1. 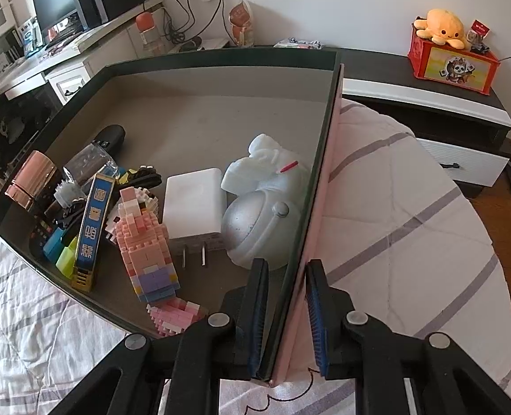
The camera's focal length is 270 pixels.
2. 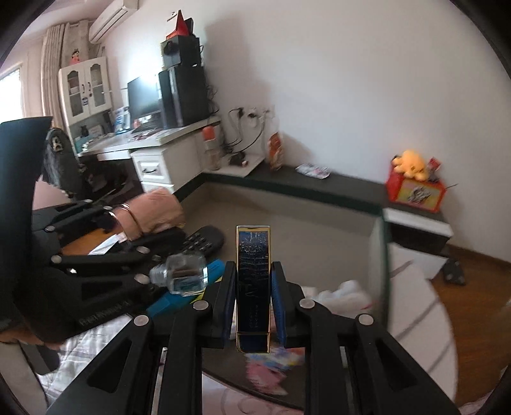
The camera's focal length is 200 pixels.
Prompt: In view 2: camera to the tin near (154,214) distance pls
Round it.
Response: About 13 cm

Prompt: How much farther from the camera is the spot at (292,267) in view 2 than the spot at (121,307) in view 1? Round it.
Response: 6 cm

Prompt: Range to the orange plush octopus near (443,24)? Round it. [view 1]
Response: About 59 cm

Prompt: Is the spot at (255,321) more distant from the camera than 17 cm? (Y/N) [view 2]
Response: N

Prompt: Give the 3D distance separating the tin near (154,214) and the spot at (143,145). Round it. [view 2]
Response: About 97 cm

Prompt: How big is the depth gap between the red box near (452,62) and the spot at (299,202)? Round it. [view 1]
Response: About 53 cm

